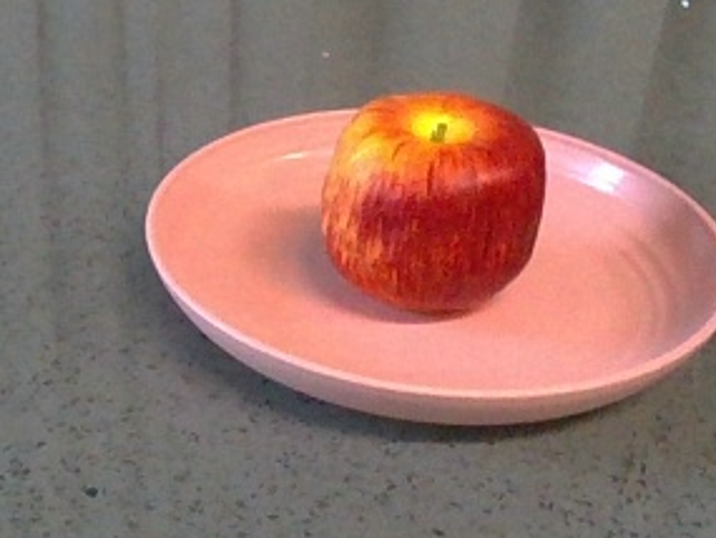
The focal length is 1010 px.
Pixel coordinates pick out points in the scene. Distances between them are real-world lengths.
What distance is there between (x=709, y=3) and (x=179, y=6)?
367 millimetres

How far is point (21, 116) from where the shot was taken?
0.484 m

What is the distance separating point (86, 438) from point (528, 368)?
0.137 m

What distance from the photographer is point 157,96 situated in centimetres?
51.9

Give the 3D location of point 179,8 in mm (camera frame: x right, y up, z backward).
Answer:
(-120, 175, -663)

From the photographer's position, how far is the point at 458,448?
0.288 m

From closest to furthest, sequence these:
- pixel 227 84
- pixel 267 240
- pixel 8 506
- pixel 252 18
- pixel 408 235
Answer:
pixel 8 506 → pixel 408 235 → pixel 267 240 → pixel 227 84 → pixel 252 18

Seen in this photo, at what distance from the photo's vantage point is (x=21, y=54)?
0.568 metres

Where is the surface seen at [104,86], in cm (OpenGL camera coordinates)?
(-13.7, 9.9, -53.0)

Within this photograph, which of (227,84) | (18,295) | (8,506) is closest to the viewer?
(8,506)

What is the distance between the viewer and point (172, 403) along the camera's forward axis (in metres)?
0.296

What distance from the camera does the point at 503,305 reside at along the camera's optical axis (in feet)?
1.141

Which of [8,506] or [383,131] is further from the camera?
[383,131]

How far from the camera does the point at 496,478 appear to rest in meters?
0.278

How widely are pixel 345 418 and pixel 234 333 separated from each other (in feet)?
0.138

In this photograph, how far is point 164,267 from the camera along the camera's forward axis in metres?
0.306

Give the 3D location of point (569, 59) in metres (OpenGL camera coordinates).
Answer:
(0.123, 0.124, -0.606)

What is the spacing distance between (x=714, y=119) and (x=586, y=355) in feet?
0.850

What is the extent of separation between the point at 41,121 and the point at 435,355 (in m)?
0.262

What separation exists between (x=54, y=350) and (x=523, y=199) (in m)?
0.154

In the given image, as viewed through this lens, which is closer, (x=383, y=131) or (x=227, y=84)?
(x=383, y=131)

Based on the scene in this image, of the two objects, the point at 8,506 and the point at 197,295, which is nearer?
the point at 8,506

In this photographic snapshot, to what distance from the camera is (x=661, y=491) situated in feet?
0.920
